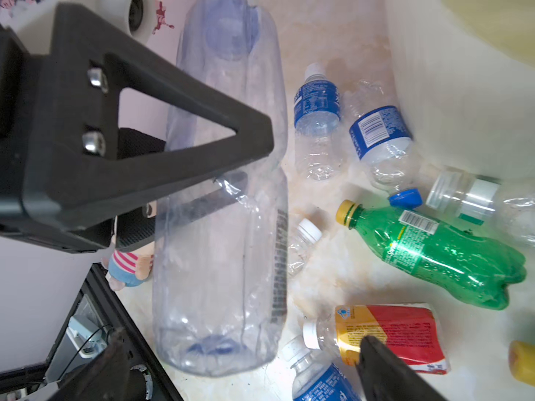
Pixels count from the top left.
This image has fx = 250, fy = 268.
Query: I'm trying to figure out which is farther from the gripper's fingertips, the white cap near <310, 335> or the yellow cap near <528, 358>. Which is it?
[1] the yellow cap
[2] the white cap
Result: 1
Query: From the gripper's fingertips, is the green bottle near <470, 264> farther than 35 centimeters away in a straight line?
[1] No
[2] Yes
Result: 1
